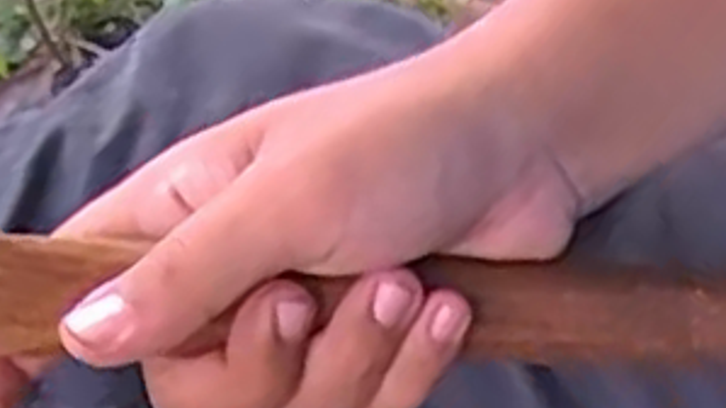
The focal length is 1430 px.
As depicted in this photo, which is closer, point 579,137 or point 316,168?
point 316,168

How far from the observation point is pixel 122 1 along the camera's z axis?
3.482 feet

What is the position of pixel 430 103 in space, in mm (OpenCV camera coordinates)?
(16, -24, 335)

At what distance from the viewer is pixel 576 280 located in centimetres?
37.3

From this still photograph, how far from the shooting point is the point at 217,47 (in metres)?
0.532

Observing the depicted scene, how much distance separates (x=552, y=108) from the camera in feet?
1.151

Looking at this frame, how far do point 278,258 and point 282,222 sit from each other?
0.033ft

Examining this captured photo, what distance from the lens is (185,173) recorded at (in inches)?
13.61

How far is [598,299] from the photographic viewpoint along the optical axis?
0.373 meters

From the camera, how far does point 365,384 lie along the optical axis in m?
0.345

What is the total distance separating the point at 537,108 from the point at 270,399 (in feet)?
0.312

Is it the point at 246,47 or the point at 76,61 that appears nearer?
the point at 246,47

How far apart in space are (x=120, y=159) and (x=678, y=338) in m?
0.225

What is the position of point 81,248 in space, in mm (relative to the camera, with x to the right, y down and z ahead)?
(-66, 11, 332)

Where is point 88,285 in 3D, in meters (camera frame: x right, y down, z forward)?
(-0.064, 0.019, 0.331)

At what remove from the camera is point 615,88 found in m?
0.360

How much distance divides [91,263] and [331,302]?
2.33 inches

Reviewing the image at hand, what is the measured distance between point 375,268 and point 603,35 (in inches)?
3.31

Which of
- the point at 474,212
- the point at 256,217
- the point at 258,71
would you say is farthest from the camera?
the point at 258,71

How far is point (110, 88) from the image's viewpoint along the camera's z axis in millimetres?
551

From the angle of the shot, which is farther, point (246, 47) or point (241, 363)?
point (246, 47)

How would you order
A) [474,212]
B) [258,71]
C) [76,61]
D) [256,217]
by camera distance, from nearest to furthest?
[256,217], [474,212], [258,71], [76,61]

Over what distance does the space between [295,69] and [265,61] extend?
1.3cm
